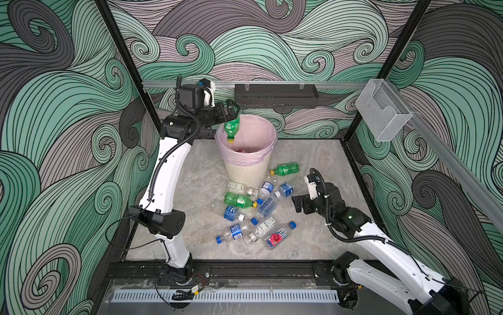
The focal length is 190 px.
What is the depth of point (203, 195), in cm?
98.8
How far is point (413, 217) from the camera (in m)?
0.783
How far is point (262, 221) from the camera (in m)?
0.842
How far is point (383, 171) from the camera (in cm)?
94.7
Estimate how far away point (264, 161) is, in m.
0.826
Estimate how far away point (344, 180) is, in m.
1.041
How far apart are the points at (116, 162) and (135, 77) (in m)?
0.422
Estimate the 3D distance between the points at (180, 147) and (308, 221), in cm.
70.3
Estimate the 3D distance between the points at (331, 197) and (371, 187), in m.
0.621
